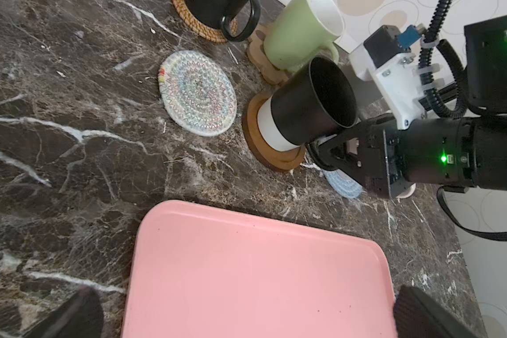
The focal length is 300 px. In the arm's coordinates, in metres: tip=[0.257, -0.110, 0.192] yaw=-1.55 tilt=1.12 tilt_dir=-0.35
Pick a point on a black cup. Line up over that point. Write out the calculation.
Black cup: pixel (305, 107)
Going straight down, the gripper lands at: (94, 319)
Gap right in the image ≈ 0.149 m
Gap up in the image ≈ 0.190 m
Image right, in the arm's axes = (cos(yaw), sin(yaw)) = (cos(-1.55), sin(-1.55)) = (0.021, -1.000)
Image up, in the arm's axes = (-sin(yaw), cos(yaw)) = (1.000, 0.021)
Move = gap right * image right + gap up * image up = 0.149 * (0.021, -1.000) + 0.190 * (1.000, 0.021) = (0.193, -0.145) m
Goal = tip + move = (0.257, -0.110) + (0.193, -0.145) = (0.450, -0.255) m
Length of the move = sqrt(0.193^2 + (-0.145)^2) = 0.241 m
Lined up before the move (within 0.02 m)? 0.241 >= 0.02, so no
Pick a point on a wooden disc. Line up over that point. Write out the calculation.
Wooden disc: pixel (275, 158)
Going straight down, the gripper lands at: (94, 319)
Gap right in the image ≈ 0.179 m
Gap up in the image ≈ 0.172 m
Image right, in the arm's axes = (cos(yaw), sin(yaw)) = (cos(-1.55), sin(-1.55)) = (0.021, -1.000)
Image up, in the arm's axes = (-sin(yaw), cos(yaw)) = (1.000, 0.021)
Move = gap right * image right + gap up * image up = 0.179 * (0.021, -1.000) + 0.172 * (1.000, 0.021) = (0.176, -0.175) m
Goal = tip + move = (0.257, -0.110) + (0.176, -0.175) = (0.433, -0.285) m
Length of the move = sqrt(0.176^2 + (-0.175)^2) = 0.248 m
Lined up before the move (within 0.02 m)? 0.248 >= 0.02, so no
